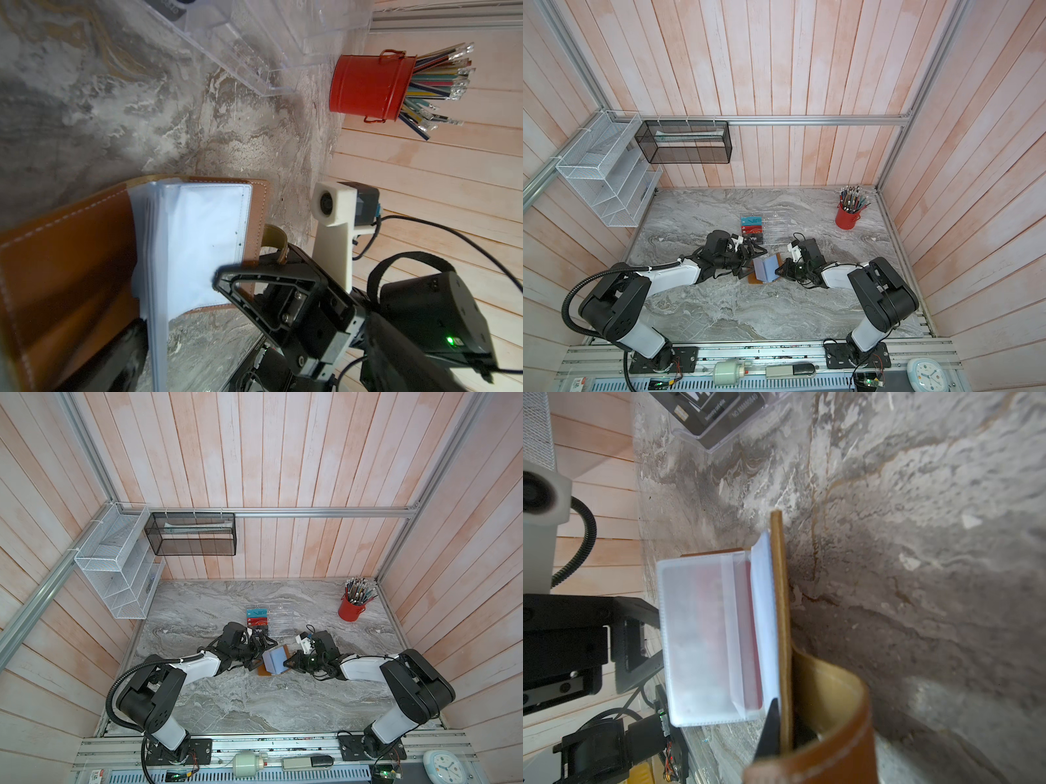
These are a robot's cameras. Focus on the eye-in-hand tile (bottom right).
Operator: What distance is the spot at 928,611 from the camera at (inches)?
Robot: Approximately 2.9 in.
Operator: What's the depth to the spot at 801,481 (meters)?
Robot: The depth is 0.111 m.
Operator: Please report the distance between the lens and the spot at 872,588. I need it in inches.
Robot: Its depth is about 3.4 in.
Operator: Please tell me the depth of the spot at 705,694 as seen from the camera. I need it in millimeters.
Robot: It's roughly 118 mm from the lens.
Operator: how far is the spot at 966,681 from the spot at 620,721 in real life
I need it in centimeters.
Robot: The distance is about 49.4 cm.
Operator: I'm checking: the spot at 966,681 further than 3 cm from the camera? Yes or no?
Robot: yes
